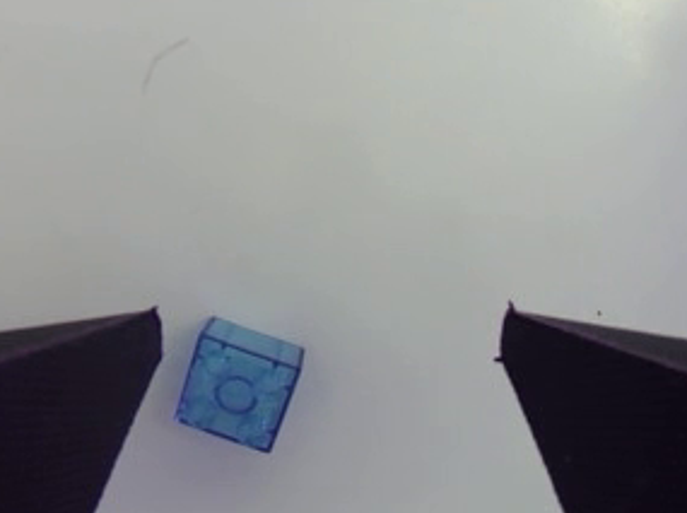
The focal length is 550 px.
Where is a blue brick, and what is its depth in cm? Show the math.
Location: (242, 388)
Endpoints: (188, 367), (289, 402)
Size in the image = sqrt((289 - 188)**2 + (402 - 367)**2) = 107 px
Real size ~ 3.1 cm
Distance = focal length * real size / size in the image = 550 * 3.1 / 107 = 15.9 cm
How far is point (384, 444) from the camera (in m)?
0.169
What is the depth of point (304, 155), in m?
0.167
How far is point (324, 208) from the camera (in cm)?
16.7
